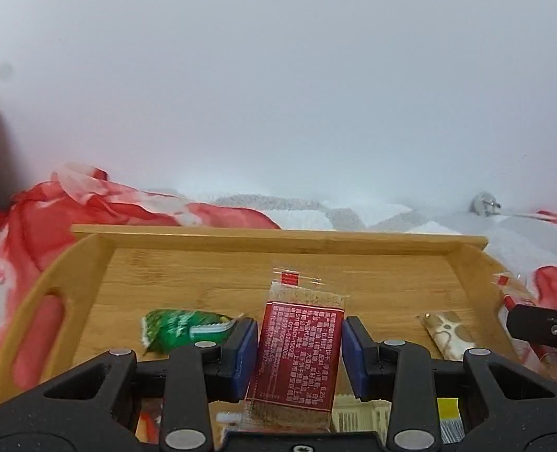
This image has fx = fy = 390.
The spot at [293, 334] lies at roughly 14.6 centimeters from the camera.
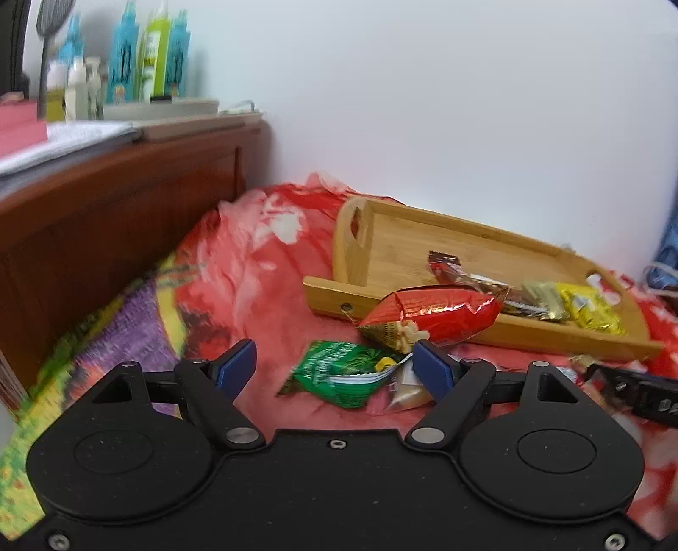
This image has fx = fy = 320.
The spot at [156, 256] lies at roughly 30.8 centimeters from the camera.
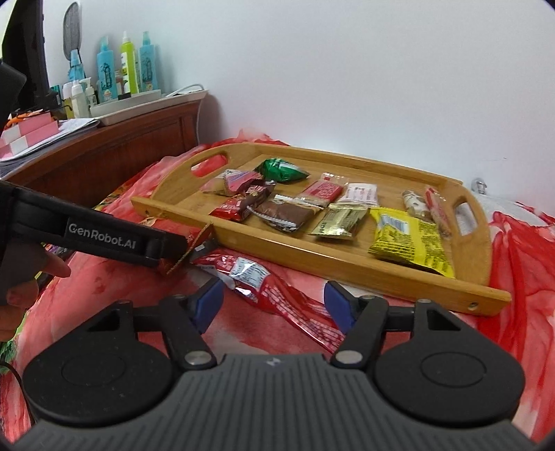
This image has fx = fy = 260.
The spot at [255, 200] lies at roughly 27.0 centimeters from the camera.
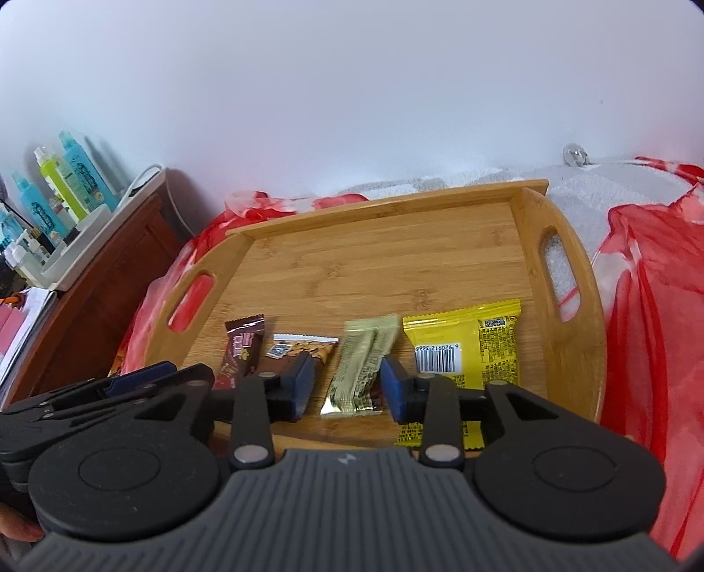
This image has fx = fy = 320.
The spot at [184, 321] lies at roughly 31.5 centimeters from the camera.
